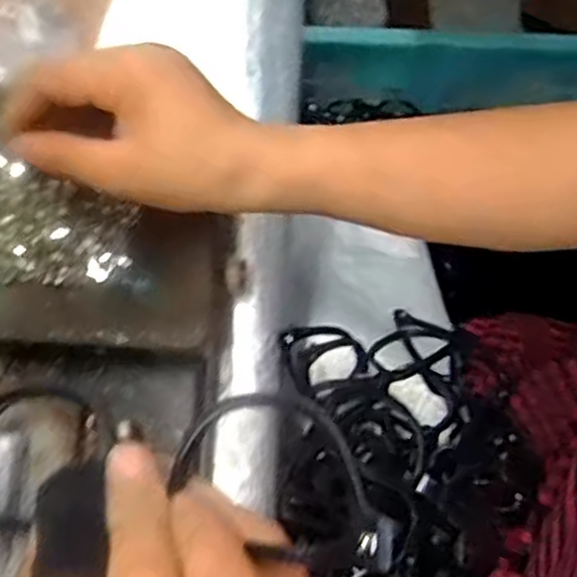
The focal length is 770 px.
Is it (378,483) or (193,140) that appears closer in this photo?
(193,140)

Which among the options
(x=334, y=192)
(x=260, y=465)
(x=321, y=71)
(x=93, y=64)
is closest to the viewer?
(x=93, y=64)

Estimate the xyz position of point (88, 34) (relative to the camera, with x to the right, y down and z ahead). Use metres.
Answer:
(-0.156, -0.198, 0.576)

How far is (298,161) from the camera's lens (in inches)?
14.52

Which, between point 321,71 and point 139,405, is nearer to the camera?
point 139,405

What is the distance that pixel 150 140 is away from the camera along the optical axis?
35.1 centimetres

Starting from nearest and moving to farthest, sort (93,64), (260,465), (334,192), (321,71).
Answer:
1. (93,64)
2. (334,192)
3. (260,465)
4. (321,71)

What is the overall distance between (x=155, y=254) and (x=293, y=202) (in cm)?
9.8

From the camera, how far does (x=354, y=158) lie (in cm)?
38.9

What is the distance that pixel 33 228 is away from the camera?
41.9 centimetres

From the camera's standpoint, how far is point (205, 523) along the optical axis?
0.21m

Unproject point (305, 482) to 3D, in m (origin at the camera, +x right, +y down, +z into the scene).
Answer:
(0.009, 0.113, 0.467)

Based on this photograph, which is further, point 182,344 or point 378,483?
point 378,483

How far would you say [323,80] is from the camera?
1407mm

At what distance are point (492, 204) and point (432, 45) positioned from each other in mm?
932

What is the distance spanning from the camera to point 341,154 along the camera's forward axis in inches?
15.08

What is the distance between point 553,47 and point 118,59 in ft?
3.50

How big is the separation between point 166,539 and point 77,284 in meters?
0.24

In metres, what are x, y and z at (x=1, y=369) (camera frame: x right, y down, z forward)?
(-0.160, 0.045, 0.424)

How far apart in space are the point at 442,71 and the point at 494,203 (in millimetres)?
969

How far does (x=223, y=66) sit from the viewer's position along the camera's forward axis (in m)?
0.62

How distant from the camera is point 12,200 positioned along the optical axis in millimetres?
425

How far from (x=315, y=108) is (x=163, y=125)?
47.54 inches
